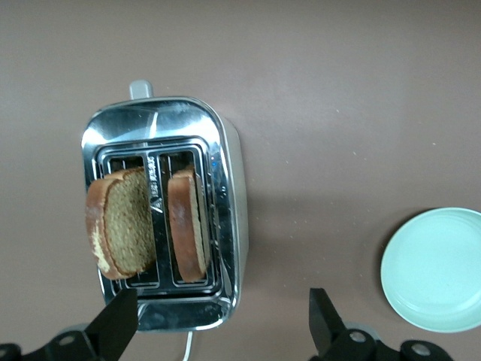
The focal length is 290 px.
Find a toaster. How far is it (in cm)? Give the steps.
Location: (166, 134)
Edge pixels: (156, 98), (179, 331)
Size in the image = sqrt((179 - 156)**2 + (331 - 98)**2) = 234 px
True size ~ 24.4 cm
Distance = focal length * true size / size in the image = 290 * 24.4 / 234 = 30.2 cm
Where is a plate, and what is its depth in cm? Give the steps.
Location: (431, 257)
Edge pixels: (431, 210), (431, 330)
Size in the image = 330 - 210 = 120 px
True size ~ 19.2 cm
Distance = focal length * true size / size in the image = 290 * 19.2 / 120 = 46.4 cm
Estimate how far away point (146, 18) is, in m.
0.452
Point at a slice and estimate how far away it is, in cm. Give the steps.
Location: (117, 207)
Edge pixels: (112, 174), (126, 277)
Size in the image = sqrt((126 - 112)**2 + (277 - 174)**2) = 104 px
True size ~ 10.0 cm
Distance = focal length * true size / size in the image = 290 * 10.0 / 104 = 27.9 cm
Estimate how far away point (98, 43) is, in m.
0.461
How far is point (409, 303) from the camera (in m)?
0.469
